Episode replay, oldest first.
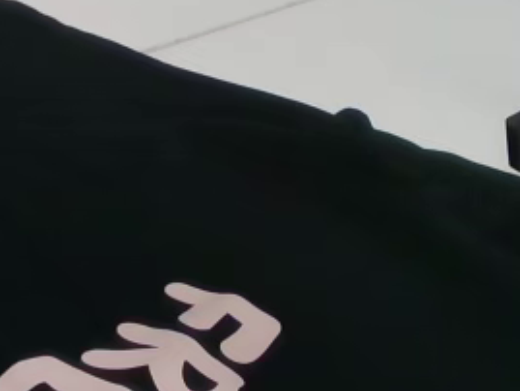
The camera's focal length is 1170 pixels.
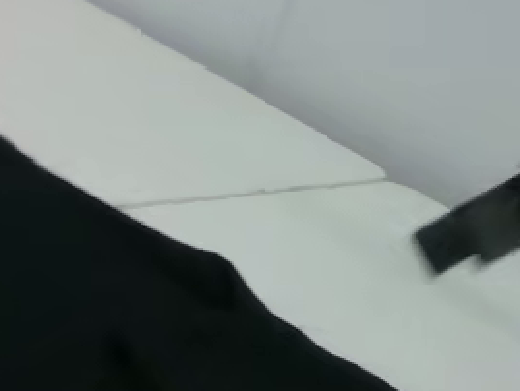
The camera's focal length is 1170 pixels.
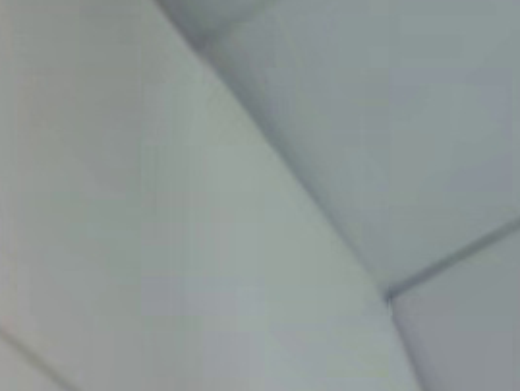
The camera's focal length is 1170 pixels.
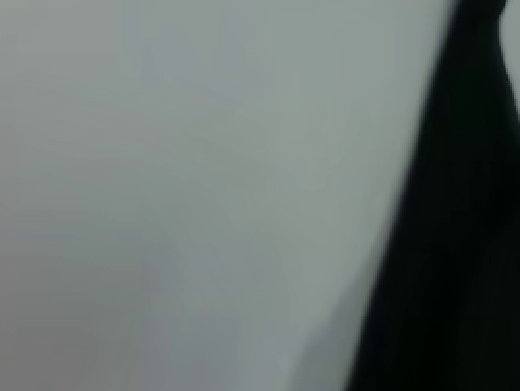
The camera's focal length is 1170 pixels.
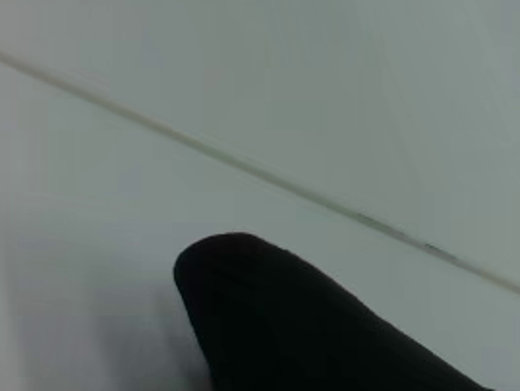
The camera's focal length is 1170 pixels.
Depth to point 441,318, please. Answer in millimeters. 362
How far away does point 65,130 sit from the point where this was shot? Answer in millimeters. 291
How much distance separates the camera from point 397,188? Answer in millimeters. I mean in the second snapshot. 971
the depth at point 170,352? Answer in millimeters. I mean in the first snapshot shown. 398
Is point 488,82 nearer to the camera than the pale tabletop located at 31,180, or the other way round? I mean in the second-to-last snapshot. pale tabletop located at 31,180
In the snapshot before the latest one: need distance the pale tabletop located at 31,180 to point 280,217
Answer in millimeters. 74
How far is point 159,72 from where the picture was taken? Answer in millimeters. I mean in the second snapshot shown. 1005
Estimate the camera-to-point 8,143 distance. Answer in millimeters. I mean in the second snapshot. 667
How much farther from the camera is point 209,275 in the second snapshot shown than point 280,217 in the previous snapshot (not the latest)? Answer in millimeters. 387
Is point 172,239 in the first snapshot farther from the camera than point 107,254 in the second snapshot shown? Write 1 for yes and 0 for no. 0
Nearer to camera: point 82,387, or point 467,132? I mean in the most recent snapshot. point 82,387
